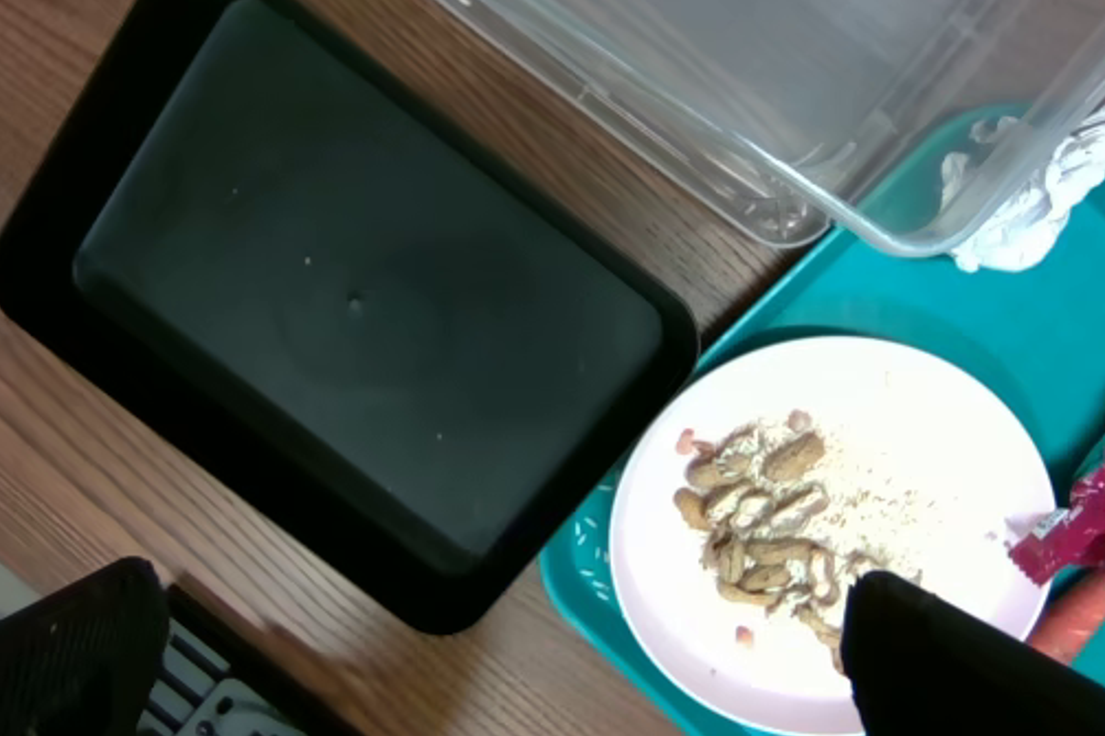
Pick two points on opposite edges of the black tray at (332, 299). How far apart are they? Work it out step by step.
True span ≈ 27.3 cm
Edge pixels: (79, 102), (583, 495)
Span in pixels = √((583 − 79)² + (495 − 102)²) = 639 px
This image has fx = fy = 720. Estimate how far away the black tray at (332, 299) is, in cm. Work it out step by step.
Distance from the camera = focal length × true span / span in pixels = 720 × 27.3 / 639 = 30.8 cm
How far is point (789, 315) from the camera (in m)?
0.314
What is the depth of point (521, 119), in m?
0.316
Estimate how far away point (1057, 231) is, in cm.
27.3
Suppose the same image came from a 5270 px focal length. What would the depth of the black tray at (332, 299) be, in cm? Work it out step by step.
Distance from the camera = focal length × true span / span in pixels = 5270 × 27.3 / 639 = 225.2 cm
